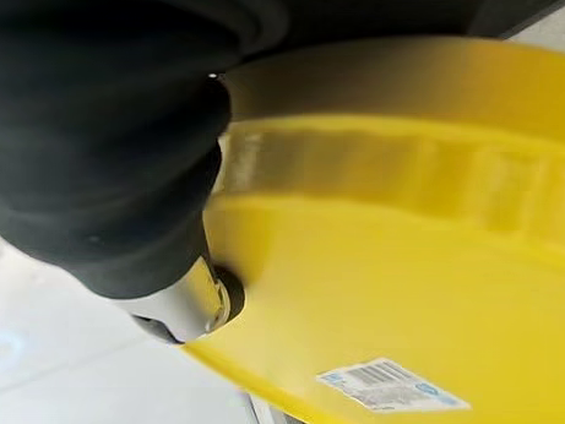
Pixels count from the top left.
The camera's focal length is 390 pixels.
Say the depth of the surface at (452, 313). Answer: I'd estimate 9.7 cm.
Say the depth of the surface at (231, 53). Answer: I'd estimate 5.7 cm.
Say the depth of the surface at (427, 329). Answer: I'd estimate 10.6 cm.
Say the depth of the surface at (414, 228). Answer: I'd estimate 6.0 cm.
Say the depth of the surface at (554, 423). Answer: I'd estimate 12.2 cm.
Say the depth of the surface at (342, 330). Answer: I'd estimate 12.6 cm.
